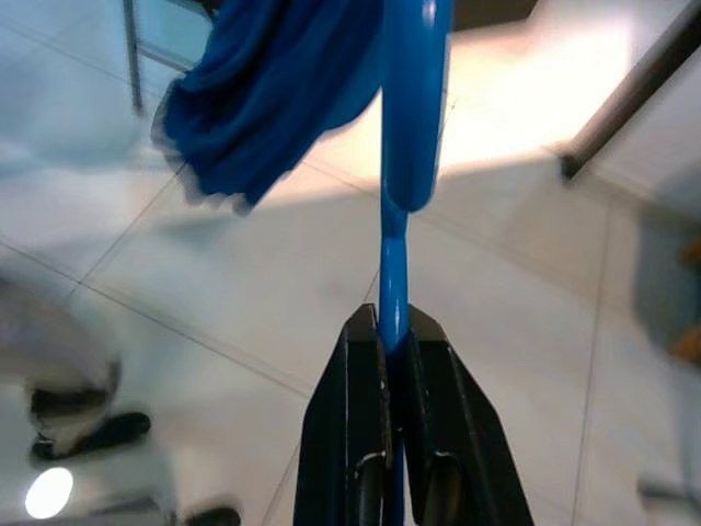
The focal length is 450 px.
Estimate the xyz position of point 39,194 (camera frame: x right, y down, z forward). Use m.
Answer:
(-0.677, -0.137, 0.961)

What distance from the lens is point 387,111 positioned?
0.248 ft

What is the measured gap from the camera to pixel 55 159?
100.7 centimetres

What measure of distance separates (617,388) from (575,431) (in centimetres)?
14.2

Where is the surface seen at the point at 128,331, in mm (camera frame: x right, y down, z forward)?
(-431, 143, 858)

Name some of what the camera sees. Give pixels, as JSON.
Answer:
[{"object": "cloth", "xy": [275, 88]}]

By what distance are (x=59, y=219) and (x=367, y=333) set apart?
3.506 ft

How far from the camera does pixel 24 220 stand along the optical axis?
929 millimetres

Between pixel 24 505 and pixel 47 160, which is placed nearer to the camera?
pixel 24 505

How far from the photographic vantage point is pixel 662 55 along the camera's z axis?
3.116ft

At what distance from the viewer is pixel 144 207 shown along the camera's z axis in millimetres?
981

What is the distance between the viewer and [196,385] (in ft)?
2.754

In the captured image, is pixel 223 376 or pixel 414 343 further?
pixel 223 376

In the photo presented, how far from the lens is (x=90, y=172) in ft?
3.296

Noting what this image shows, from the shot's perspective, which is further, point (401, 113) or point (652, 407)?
point (652, 407)

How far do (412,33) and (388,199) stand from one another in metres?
0.031

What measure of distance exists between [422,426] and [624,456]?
1039 millimetres

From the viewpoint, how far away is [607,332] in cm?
99.8
